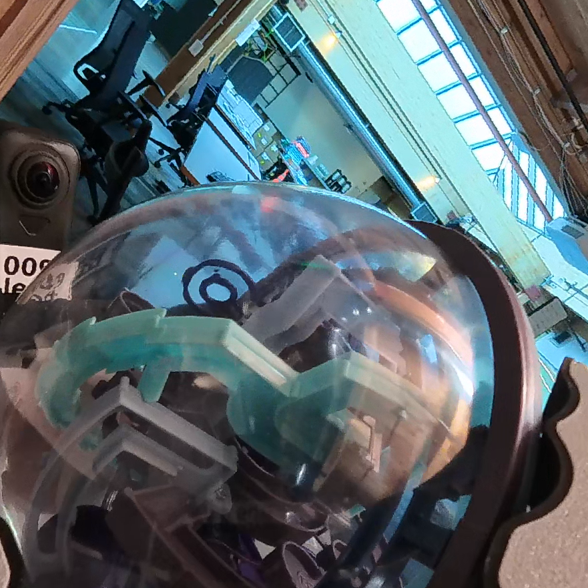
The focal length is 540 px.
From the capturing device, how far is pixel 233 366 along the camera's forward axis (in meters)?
0.107

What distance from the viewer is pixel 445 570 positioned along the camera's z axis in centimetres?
8.9

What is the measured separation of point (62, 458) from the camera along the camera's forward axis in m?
0.105

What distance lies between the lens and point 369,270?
125 mm

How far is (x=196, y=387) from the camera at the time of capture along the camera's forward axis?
0.353 ft

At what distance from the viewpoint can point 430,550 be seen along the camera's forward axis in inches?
3.71

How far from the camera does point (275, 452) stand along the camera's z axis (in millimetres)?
103

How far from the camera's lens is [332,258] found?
12.7 centimetres
